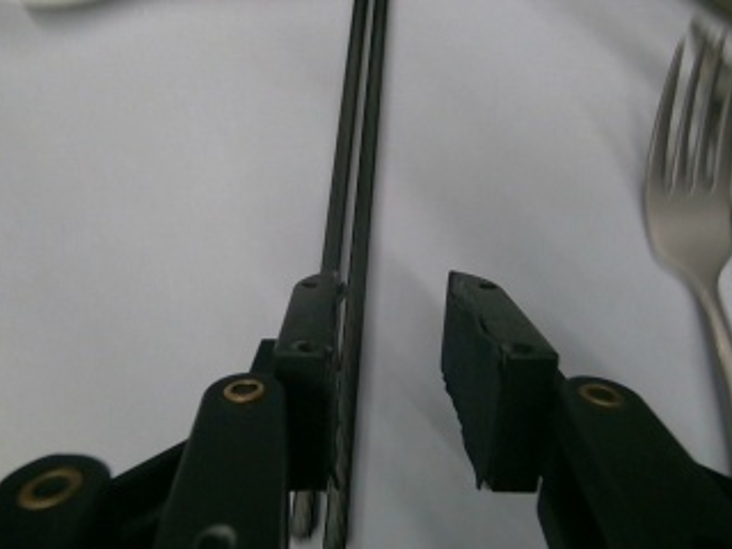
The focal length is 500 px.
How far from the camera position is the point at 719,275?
14.1cm

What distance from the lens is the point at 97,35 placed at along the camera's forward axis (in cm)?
17.2

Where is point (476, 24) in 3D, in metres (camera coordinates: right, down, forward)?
(0.036, -0.082, 0.163)

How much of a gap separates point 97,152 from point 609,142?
164 mm

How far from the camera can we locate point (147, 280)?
0.152 m

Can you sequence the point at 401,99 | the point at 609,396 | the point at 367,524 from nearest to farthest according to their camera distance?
1. the point at 609,396
2. the point at 367,524
3. the point at 401,99

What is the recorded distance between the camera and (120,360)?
0.483ft

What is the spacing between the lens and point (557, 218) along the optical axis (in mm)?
149

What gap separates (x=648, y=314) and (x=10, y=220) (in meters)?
0.200

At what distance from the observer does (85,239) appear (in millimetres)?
156

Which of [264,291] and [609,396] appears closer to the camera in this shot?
[609,396]

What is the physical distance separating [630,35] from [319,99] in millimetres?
100

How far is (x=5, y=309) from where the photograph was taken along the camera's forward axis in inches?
5.99

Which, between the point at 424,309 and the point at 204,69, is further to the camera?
the point at 204,69

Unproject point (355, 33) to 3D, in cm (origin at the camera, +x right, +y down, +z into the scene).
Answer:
(-0.4, -8.0, 16.4)

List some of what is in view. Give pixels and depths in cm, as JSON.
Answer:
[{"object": "chopsticks", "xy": [355, 172], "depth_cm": 15.6}, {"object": "metal fork", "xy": [698, 216], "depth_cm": 14.5}]

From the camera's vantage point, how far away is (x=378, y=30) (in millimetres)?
163

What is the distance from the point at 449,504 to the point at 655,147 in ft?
0.390
